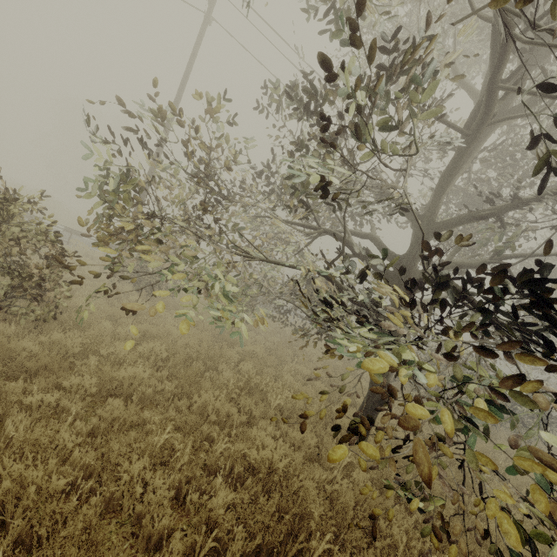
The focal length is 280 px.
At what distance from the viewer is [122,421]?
407 cm

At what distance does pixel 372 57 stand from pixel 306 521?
178 inches

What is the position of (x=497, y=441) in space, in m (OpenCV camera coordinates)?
(8.13, 6.06, 10.34)

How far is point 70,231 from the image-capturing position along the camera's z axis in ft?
53.3

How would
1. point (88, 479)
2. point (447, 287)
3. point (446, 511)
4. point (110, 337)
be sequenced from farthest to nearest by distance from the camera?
point (110, 337), point (446, 511), point (88, 479), point (447, 287)

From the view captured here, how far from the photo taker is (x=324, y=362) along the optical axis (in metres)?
13.1

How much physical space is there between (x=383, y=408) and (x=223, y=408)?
11.3ft

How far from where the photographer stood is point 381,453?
7.88 ft

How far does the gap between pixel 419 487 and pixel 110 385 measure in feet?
15.7

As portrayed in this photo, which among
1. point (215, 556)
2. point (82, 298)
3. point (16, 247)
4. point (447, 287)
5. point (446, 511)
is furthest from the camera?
point (82, 298)

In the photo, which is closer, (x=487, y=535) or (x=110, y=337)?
(x=487, y=535)

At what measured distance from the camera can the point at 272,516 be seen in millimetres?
3328

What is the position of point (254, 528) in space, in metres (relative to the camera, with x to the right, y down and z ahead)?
(-0.29, 3.00, 3.34)

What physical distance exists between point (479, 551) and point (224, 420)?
4.67 m

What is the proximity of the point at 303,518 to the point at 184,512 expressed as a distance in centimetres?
162

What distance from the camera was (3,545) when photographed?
2.34 meters

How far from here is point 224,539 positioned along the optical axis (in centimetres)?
313

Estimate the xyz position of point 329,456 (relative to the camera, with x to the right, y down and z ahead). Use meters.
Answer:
(0.24, 0.85, 1.33)

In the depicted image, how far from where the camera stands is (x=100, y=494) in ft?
10.7

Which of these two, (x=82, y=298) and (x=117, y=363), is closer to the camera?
(x=117, y=363)

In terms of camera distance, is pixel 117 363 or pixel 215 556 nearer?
pixel 215 556

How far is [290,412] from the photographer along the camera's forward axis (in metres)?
6.94
